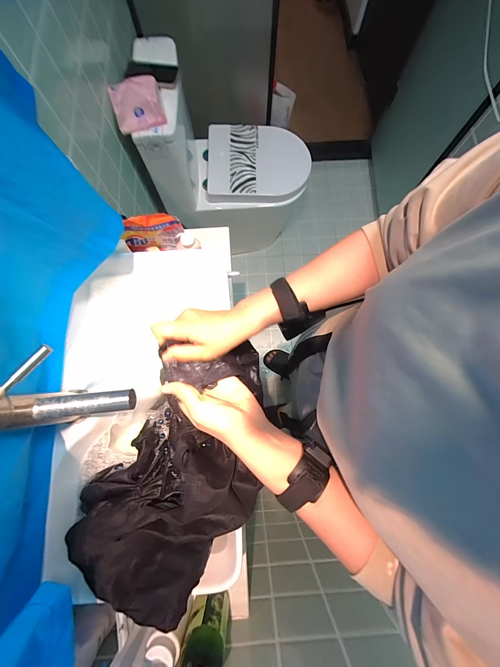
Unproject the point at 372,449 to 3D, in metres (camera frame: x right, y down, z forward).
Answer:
(0.093, 0.088, 0.205)

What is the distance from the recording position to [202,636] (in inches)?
15.20

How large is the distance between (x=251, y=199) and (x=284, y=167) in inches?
13.54

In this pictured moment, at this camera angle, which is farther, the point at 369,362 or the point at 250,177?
the point at 250,177

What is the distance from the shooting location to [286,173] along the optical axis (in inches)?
51.34

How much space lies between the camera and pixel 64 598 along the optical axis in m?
0.315

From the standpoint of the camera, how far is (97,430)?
1.507 feet

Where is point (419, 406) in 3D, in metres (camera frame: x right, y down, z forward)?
(0.116, 0.050, 0.184)

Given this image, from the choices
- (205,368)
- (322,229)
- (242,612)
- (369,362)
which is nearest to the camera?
(369,362)

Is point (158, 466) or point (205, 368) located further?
point (158, 466)

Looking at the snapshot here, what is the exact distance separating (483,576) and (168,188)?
1.152 metres

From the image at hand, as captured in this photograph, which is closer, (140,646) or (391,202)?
(140,646)

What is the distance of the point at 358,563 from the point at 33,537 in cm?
41.1

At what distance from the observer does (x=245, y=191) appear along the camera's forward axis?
1073 mm

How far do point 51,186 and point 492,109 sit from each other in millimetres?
1237

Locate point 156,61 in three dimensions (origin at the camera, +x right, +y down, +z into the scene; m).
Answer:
(-0.298, -0.869, 0.859)

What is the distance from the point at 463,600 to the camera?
0.148 meters

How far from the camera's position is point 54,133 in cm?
53.4

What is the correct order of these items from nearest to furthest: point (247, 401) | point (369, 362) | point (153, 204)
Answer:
point (369, 362) < point (247, 401) < point (153, 204)

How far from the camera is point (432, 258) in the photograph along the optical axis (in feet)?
0.678

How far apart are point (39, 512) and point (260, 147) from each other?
4.575ft

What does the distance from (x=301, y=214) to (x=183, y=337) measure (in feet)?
4.713

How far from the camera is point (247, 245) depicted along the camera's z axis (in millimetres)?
1569
